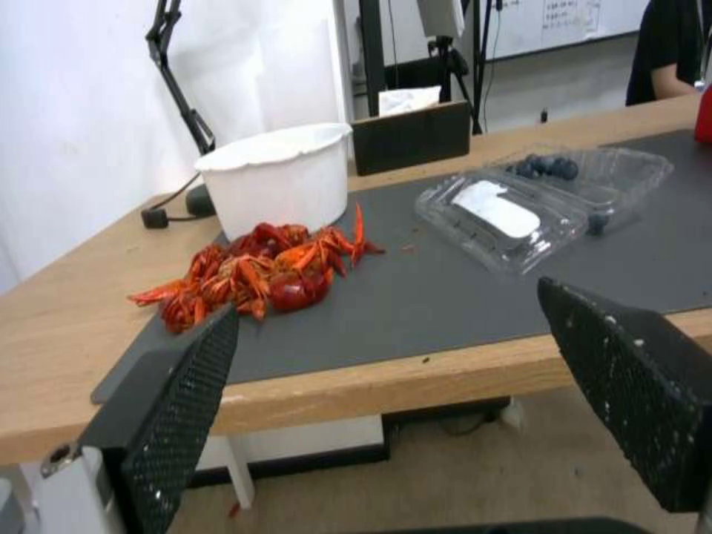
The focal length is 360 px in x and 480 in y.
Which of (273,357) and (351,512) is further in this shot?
(351,512)

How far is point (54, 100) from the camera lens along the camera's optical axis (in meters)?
0.80

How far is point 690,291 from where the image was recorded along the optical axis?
0.883 ft

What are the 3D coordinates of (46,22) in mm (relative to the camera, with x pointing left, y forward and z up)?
(646, 750, 406)

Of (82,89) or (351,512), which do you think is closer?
(82,89)

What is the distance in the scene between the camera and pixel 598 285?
295mm

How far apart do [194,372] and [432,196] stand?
427 mm

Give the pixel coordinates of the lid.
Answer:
(500,217)

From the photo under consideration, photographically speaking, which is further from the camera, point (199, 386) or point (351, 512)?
point (351, 512)

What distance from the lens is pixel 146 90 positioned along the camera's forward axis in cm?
79.9

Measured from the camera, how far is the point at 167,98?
80.6cm

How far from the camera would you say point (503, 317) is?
0.28 meters

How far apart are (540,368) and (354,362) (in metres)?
0.13

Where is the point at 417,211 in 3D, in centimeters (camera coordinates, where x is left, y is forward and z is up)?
(-8.5, 47.1, 6.4)

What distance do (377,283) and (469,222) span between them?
121 mm

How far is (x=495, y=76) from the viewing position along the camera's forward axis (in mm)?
2710

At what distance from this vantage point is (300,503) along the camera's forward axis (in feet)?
3.67

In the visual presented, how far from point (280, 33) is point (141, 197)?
1.485 feet
